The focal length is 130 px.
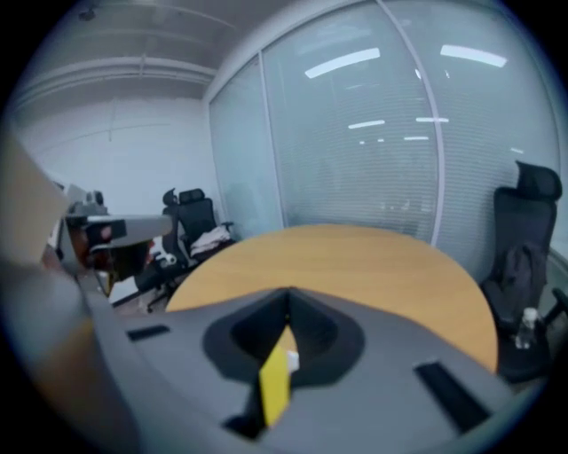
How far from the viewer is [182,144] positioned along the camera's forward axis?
1.41 metres

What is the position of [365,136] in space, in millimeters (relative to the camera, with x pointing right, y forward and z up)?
(433, 596, 478)

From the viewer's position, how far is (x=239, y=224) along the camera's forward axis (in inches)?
66.55

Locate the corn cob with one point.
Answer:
(276, 391)

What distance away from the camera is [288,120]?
2.738 ft

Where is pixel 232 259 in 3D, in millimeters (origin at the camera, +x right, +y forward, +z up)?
(-234, 541, -154)

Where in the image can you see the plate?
[291,361]

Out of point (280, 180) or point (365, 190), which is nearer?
point (365, 190)

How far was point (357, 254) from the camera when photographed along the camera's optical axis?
46.9cm

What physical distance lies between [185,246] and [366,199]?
5.819ft

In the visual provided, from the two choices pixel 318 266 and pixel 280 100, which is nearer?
pixel 318 266

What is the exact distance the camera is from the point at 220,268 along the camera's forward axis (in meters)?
0.47

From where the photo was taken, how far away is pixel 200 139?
5.113 feet

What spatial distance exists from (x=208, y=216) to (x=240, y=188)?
65.8 centimetres

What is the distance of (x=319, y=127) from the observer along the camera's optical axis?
733 mm

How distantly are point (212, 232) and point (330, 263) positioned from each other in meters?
1.61

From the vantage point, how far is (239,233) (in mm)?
1762

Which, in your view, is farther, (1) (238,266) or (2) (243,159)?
(2) (243,159)

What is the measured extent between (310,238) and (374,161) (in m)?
0.55
